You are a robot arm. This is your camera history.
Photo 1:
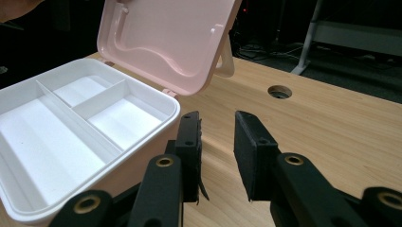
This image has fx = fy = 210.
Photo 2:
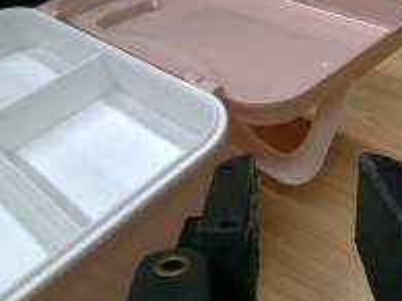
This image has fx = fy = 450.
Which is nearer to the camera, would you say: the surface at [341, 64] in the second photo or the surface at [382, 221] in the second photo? surface at [382, 221] in the second photo
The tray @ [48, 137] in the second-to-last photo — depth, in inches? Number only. 8.9
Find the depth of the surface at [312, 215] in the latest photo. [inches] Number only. 11.9
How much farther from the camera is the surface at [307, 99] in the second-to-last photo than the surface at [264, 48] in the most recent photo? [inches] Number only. 4.3
